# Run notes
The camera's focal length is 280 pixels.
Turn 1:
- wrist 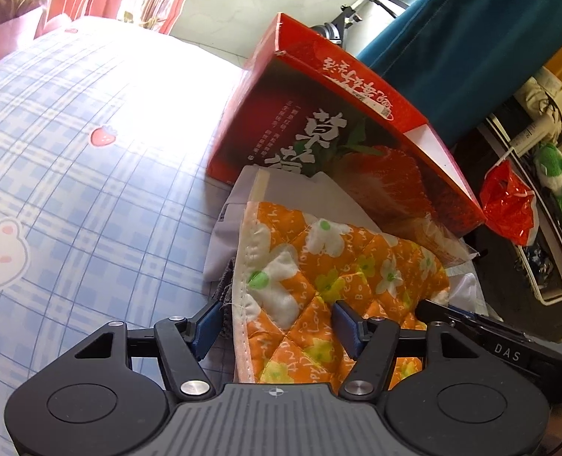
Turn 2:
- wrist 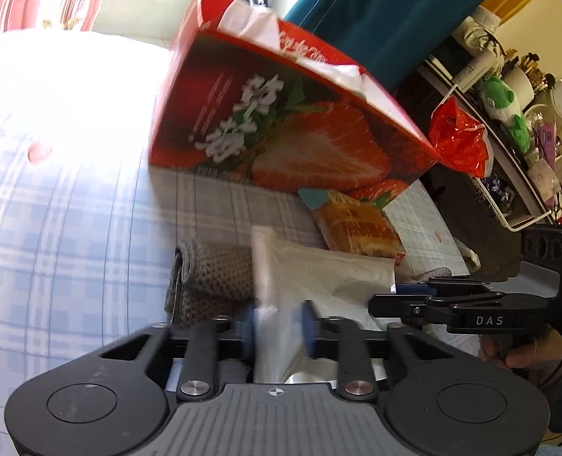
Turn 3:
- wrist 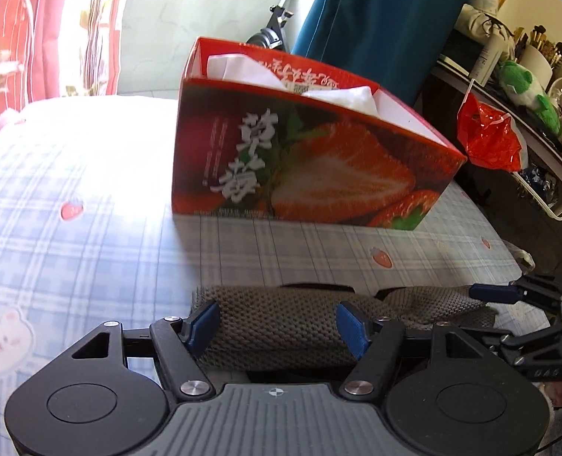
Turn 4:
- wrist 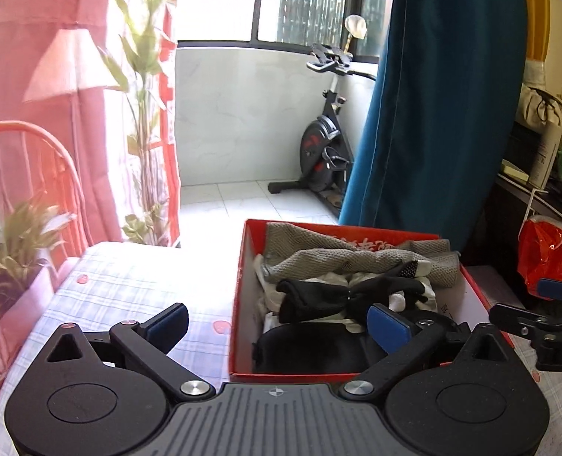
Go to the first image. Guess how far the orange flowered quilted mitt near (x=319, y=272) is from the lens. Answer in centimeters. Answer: 16.1 centimeters
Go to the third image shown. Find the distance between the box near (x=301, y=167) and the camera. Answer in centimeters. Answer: 23.7 centimeters
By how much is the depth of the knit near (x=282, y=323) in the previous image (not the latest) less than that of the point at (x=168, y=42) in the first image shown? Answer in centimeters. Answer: 20.7 centimeters
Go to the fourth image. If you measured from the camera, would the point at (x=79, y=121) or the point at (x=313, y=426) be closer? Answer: the point at (x=313, y=426)
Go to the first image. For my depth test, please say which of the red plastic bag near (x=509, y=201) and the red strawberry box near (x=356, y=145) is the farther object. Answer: the red plastic bag
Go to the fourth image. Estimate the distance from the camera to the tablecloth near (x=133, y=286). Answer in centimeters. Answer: 40.6 centimeters
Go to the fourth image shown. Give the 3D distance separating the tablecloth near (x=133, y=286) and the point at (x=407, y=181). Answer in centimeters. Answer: 51.2 centimeters
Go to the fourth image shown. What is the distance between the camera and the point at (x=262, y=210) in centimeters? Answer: 173.3 centimeters
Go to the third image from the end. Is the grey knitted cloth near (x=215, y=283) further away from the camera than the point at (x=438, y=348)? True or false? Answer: true
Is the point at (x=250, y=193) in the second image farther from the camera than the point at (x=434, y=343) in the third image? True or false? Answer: true
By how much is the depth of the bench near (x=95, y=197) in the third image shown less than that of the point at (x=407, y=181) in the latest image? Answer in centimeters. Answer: 23.8 centimeters
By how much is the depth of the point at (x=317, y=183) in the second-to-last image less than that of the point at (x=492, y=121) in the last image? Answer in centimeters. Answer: 10.3 centimeters
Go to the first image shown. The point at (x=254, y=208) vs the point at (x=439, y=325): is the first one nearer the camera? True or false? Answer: false
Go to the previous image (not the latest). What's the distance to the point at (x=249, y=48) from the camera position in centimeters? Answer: 33.4 centimeters
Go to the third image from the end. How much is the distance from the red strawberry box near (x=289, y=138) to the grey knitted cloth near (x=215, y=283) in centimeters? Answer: 14.2 centimeters
